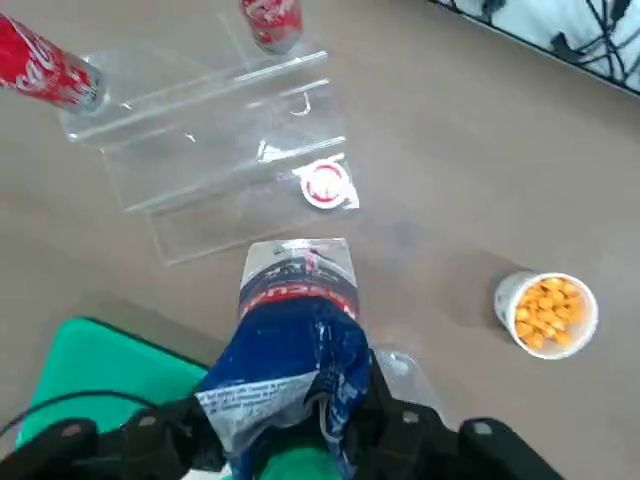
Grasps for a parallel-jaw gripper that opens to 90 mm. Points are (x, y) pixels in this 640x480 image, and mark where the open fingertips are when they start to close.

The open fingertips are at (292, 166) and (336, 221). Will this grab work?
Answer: Yes

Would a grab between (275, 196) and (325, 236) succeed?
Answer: No

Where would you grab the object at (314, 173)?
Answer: [[295, 184], [355, 185]]

